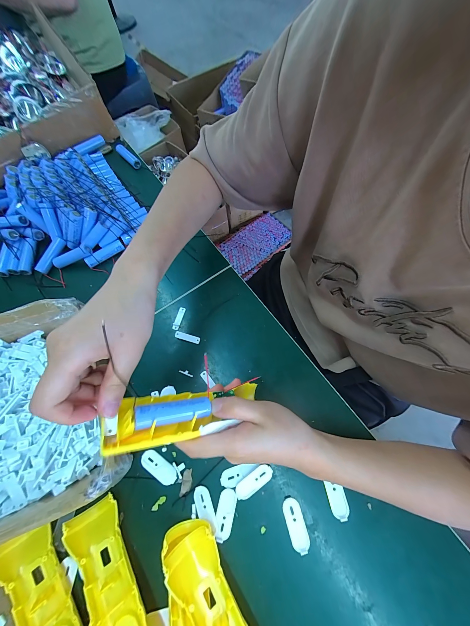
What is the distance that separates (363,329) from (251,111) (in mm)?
267

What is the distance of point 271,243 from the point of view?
118.9 cm

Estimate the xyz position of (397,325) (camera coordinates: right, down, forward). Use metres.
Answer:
(0.175, 0.013, 0.247)

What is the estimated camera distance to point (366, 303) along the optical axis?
257 mm

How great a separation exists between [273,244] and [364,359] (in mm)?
942

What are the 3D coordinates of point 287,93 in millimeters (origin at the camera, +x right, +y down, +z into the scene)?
(41, -171, 178)

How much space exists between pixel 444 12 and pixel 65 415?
0.314 meters

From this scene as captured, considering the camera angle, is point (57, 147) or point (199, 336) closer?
point (199, 336)

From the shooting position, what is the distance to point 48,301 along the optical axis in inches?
11.20

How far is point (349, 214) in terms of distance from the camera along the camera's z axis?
8.49 inches

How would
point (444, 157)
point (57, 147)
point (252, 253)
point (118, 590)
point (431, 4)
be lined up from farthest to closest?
point (252, 253)
point (57, 147)
point (118, 590)
point (444, 157)
point (431, 4)

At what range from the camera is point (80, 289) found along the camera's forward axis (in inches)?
14.84

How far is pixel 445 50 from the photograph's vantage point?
0.396ft

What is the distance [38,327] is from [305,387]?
1.209 ft

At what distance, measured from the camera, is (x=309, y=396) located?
0.314 metres

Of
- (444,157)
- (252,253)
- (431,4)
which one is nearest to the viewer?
(431,4)

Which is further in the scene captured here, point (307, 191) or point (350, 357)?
point (350, 357)

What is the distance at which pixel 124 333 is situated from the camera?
0.180 metres

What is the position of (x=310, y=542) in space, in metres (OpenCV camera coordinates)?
(0.084, 0.257, 0.256)

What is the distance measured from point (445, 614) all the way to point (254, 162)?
1.653 feet

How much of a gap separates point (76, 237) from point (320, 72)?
39.4 centimetres

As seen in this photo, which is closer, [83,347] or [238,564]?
[83,347]

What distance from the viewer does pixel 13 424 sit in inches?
10.31
